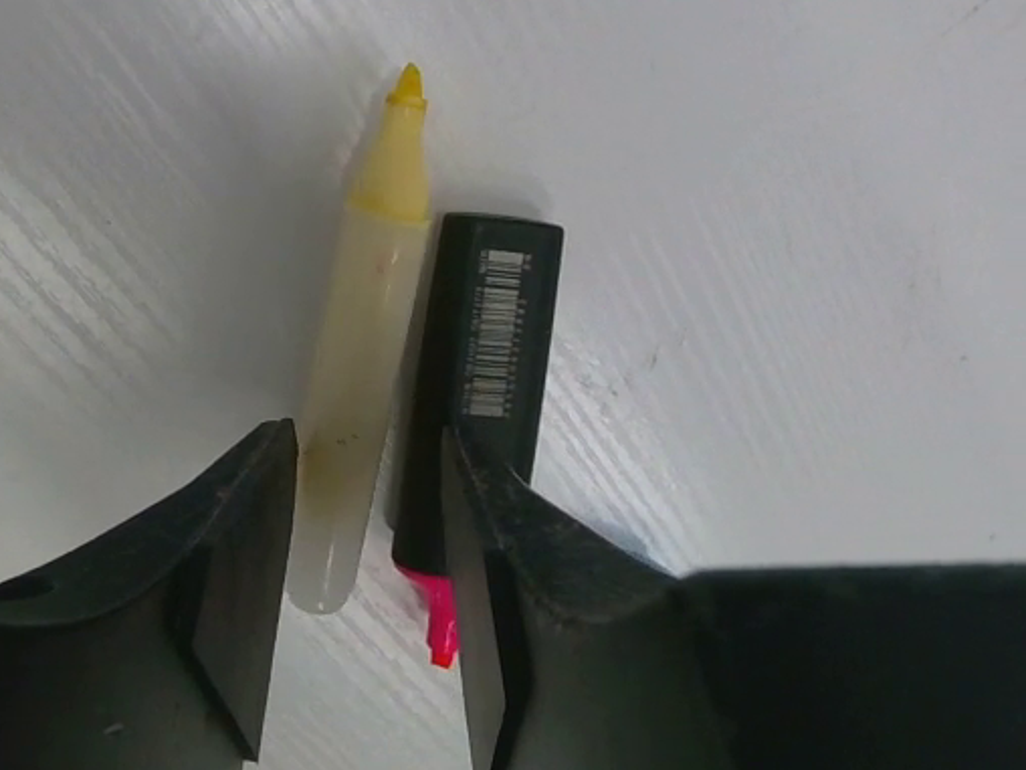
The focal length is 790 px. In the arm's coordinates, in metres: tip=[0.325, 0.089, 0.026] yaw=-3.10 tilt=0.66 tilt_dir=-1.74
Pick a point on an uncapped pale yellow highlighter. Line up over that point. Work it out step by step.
Uncapped pale yellow highlighter: at (352, 362)
Where the gripper would land: (364, 432)
Gap right in the image ≈ -0.002 m
Gap up in the image ≈ 0.014 m
Image right, in the arm's axes = (cos(yaw), sin(yaw)) = (cos(-3.10), sin(-3.10)) = (-0.999, -0.042)
Image up, in the arm's axes = (-sin(yaw), cos(yaw)) = (0.042, -0.999)
Move = gap right × image right + gap up × image up = -0.002 × (-0.999, -0.042) + 0.014 × (0.042, -0.999) = (0.003, -0.014) m
New position = tip + move = (0.325, 0.089) + (0.003, -0.014) = (0.328, 0.075) m
Length of the move = √(0.003² + (-0.014)²) = 0.014 m
Lined up before the move (within 0.02 m)? 0.014 < 0.02, so yes
